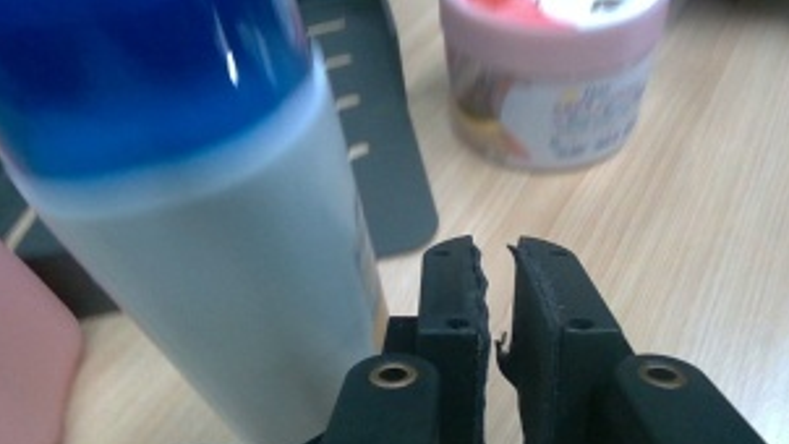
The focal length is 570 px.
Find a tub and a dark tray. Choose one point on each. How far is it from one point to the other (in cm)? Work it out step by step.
Tub: at (555, 45), depth: about 21.0 cm
Dark tray: at (393, 152), depth: about 27.2 cm
Gap across the image: about 7.1 cm
Depth gap = 27.2 - 21.0 = 6.2 cm
Distance = sqrt(gap across the image^2 + depth gap^2) = sqrt(7.1^2 + 6.2^2) = 9.4 cm
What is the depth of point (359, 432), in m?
0.06
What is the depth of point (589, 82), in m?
0.22
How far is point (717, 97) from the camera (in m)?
0.29
